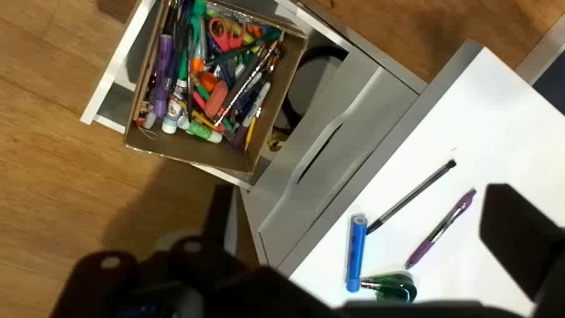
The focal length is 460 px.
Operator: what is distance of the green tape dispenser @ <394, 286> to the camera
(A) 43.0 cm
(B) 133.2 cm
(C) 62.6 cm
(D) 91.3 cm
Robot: C
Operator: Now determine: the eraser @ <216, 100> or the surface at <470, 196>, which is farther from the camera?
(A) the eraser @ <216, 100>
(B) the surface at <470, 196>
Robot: A
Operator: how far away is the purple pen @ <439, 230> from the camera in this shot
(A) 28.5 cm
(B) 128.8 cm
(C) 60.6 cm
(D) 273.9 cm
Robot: C
